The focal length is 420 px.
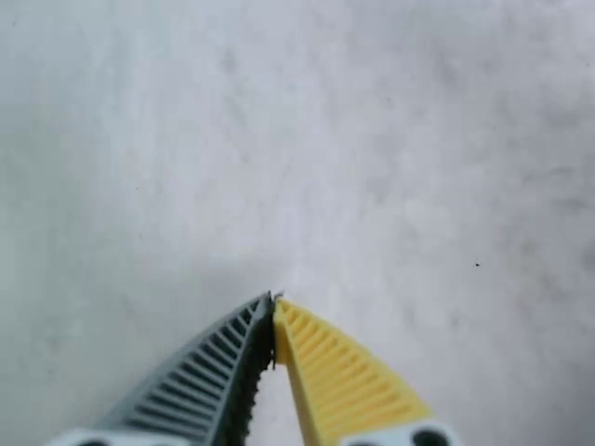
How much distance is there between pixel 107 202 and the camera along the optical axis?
0.152 m

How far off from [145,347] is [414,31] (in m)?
0.154

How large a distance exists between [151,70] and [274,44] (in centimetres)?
4.9

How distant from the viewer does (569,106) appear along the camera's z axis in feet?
0.520

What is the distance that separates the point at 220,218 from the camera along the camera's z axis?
0.150m

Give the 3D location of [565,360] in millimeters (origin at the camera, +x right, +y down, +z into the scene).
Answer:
(89, 46, 140)

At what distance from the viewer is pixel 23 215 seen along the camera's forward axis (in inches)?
5.97

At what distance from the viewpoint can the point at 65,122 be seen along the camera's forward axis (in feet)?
0.522

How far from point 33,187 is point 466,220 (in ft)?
0.516

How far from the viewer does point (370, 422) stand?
3.29 inches

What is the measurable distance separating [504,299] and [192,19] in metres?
0.157

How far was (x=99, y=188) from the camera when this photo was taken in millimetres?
153

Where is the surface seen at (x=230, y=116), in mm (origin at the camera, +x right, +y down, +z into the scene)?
(-26, -40, 159)

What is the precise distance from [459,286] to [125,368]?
11.6 cm

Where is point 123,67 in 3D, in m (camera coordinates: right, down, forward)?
(-0.068, -0.061, 0.164)

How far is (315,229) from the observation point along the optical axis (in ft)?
0.489

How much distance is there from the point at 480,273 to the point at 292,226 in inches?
2.65

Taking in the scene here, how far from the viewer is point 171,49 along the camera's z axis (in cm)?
16.5
